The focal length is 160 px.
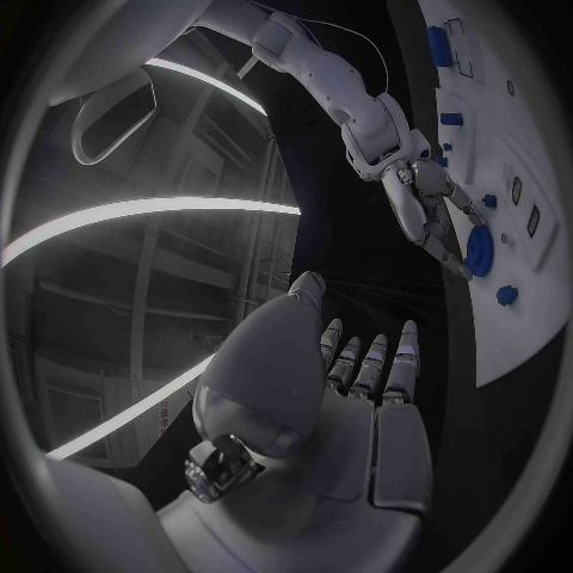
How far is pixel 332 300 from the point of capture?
45.49 inches

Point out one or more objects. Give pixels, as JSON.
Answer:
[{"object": "wheel", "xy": [480, 251]}]

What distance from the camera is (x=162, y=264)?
5.280ft

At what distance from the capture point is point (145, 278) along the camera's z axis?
146.3 centimetres

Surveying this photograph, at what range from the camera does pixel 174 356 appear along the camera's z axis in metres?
1.996
